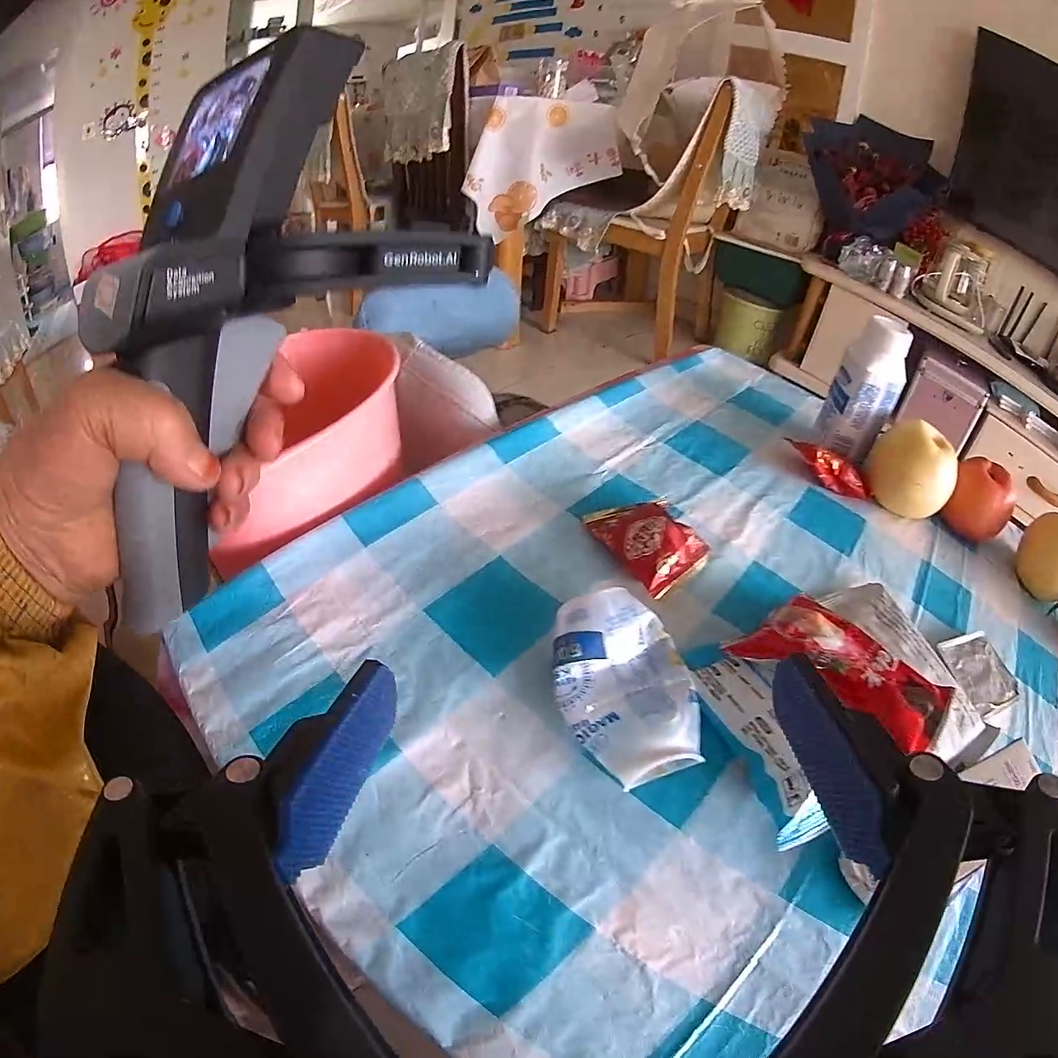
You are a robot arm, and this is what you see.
Please say whether the white bottle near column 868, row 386 appears left or right of the red wrapper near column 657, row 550 in the photo.
right

For grasp planning: is the width of the red wrapper more than 20mm?
yes

To put the red wrapper at the white bottle, which way in the frame must it move? Answer with up or down.
up

